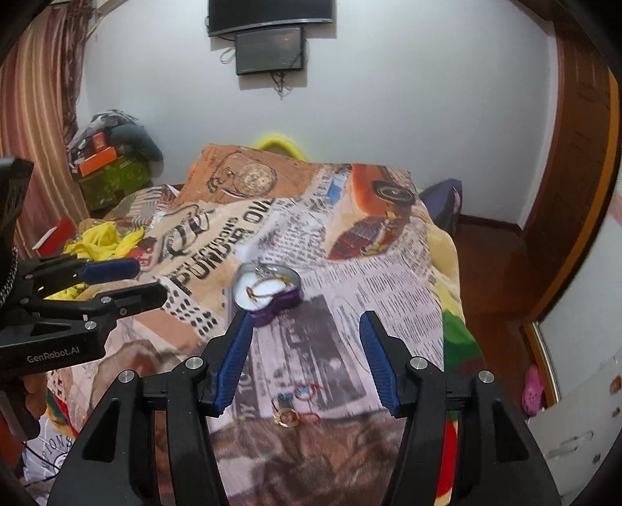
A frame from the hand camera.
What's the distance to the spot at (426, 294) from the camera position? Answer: It's roughly 34.1 cm from the lens.
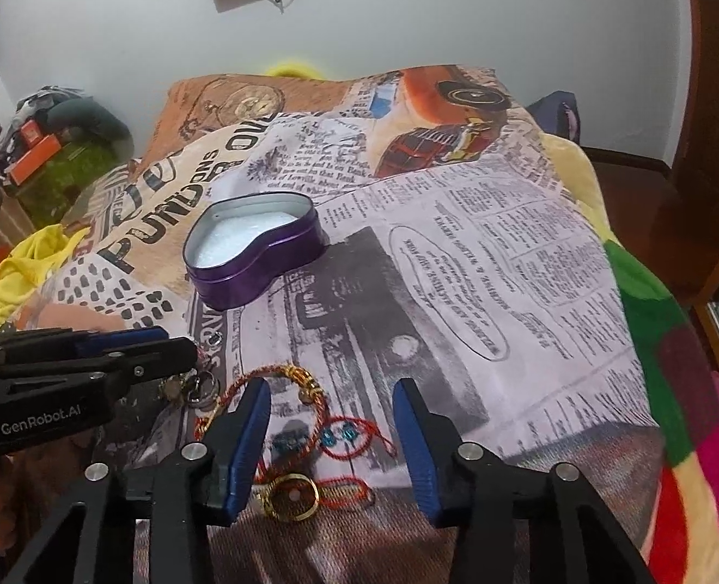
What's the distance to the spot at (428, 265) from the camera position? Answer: It's roughly 20.7 cm from the lens.
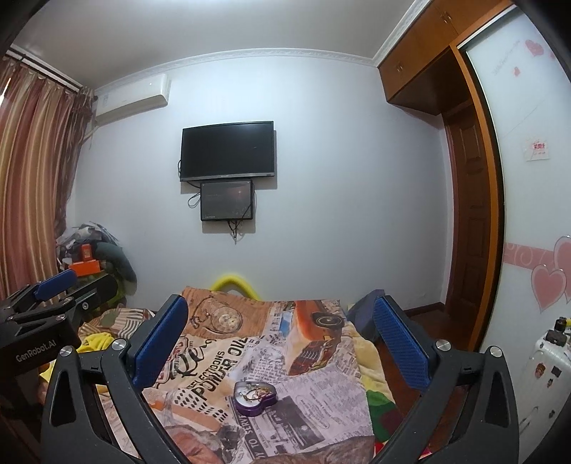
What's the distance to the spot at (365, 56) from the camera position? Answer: It's roughly 147.4 cm from the lens.
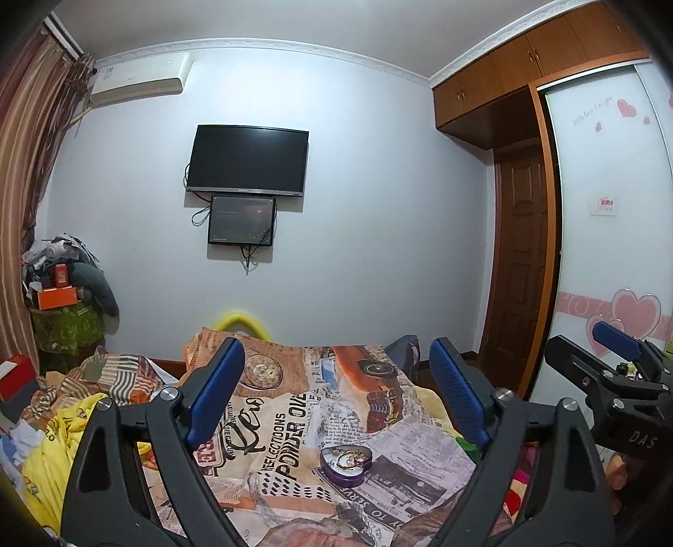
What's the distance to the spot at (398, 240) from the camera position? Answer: It's roughly 182.2 cm from the lens.
